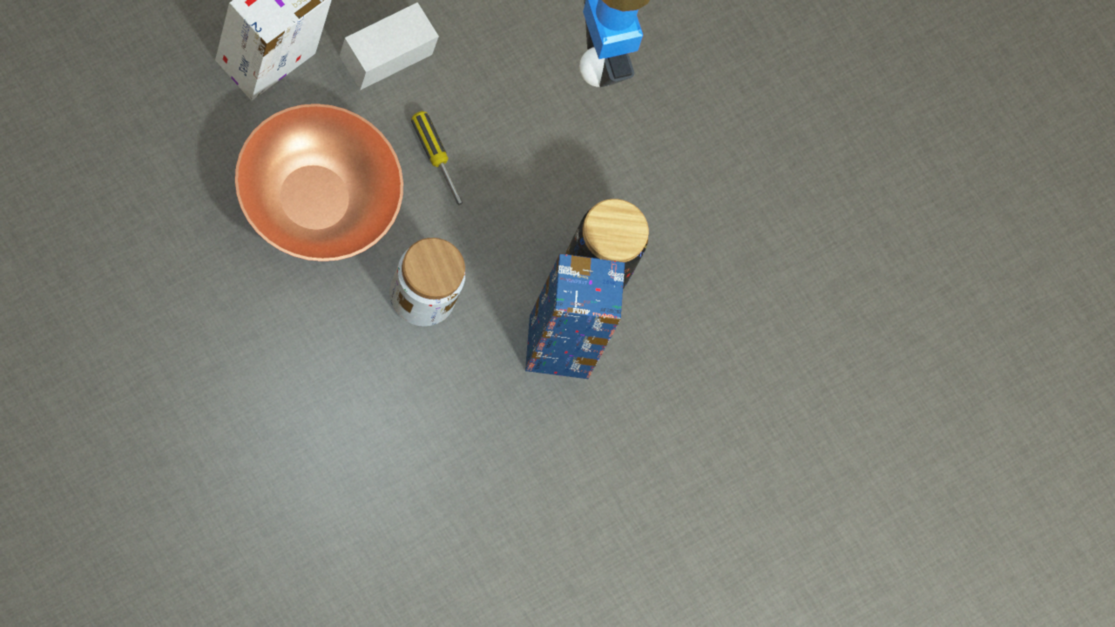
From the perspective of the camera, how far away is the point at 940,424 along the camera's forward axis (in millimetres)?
4800

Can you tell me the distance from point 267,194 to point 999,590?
3.054 feet

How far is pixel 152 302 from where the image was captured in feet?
15.374

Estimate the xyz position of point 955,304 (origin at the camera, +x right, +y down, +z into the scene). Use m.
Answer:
(0.455, -0.010, 4.854)

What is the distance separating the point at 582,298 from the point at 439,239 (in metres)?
0.200

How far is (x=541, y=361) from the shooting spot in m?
4.702

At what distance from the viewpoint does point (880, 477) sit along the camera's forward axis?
15.632ft

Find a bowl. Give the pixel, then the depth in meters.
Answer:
(319,182), 4.766 meters

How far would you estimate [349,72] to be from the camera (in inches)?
189.85

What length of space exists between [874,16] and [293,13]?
72.7 cm

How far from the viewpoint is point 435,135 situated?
4.792 meters

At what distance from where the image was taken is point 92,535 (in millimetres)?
4582

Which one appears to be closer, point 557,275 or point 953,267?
point 557,275

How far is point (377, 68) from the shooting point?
188.23 inches

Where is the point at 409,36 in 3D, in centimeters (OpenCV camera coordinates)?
(-16.7, -31.4, 479.5)

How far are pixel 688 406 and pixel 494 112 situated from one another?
16.03 inches

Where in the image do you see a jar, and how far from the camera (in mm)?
[612,234], 4678 mm
